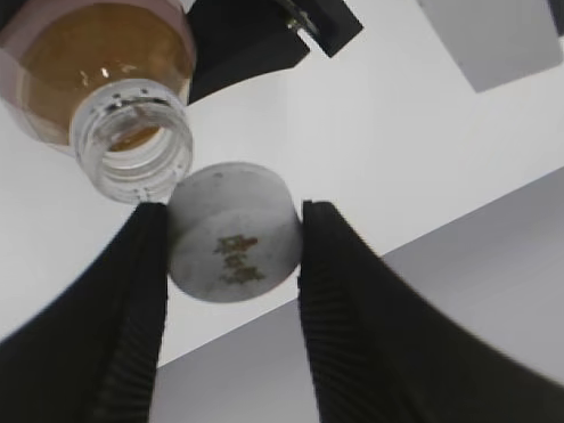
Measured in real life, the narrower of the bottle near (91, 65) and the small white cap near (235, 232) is the small white cap.
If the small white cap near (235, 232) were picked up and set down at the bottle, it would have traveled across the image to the left.
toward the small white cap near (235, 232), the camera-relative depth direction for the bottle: closer
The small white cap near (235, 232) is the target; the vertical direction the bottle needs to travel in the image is down.
